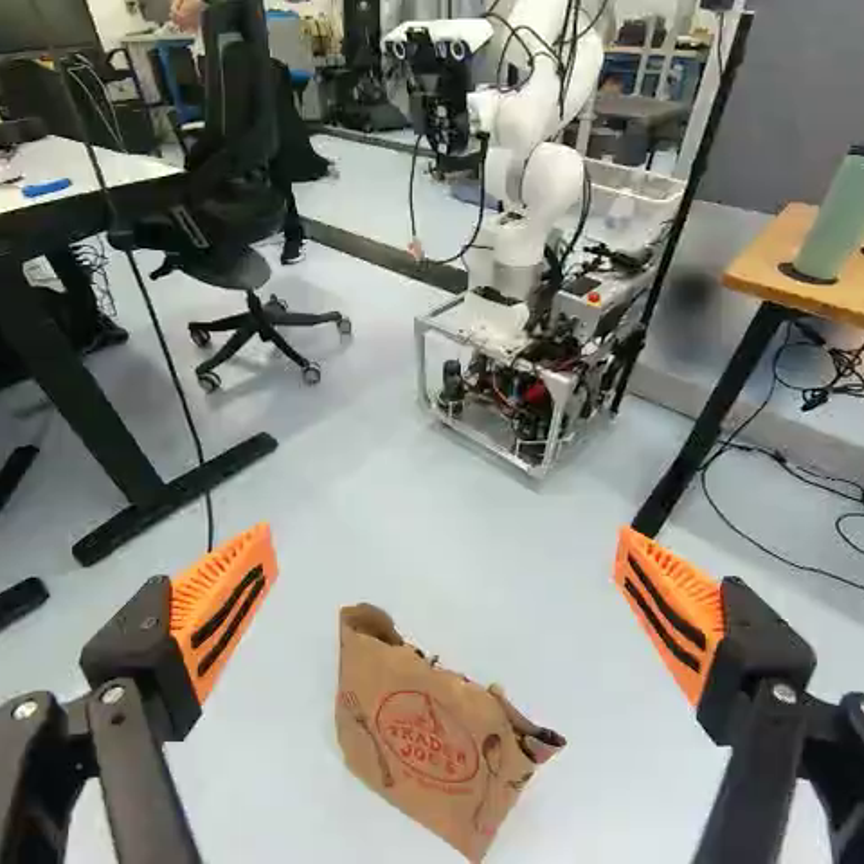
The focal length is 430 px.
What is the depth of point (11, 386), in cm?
168.0
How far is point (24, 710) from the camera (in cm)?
10.0
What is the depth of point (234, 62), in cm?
109.9
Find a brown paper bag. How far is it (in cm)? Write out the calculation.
Location: (423, 749)
Edges: (337, 667), (517, 799)
Apparent size = √((517 − 337)² + (799 − 667)²) = 223 px
True size ≈ 33.3 cm
Depth = focal length × true size ÷ apparent size = 430 × 33.3 ÷ 223 = 64.2 cm
